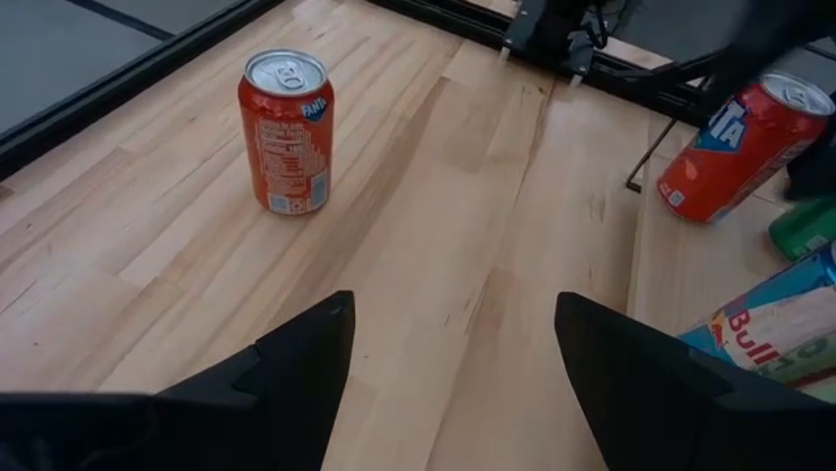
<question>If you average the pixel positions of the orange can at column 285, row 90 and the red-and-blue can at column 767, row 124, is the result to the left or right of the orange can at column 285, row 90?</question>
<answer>right</answer>
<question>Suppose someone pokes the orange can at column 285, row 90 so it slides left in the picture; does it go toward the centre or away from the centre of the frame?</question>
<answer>away from the centre</answer>
